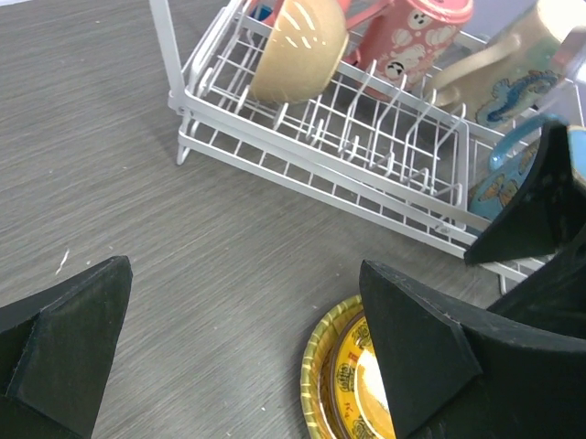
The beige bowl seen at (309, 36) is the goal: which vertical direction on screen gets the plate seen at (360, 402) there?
up
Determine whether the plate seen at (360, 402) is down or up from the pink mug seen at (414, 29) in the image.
down
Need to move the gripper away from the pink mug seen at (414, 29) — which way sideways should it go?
left
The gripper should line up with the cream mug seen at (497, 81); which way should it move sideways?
right
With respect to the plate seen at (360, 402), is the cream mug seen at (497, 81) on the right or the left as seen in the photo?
right
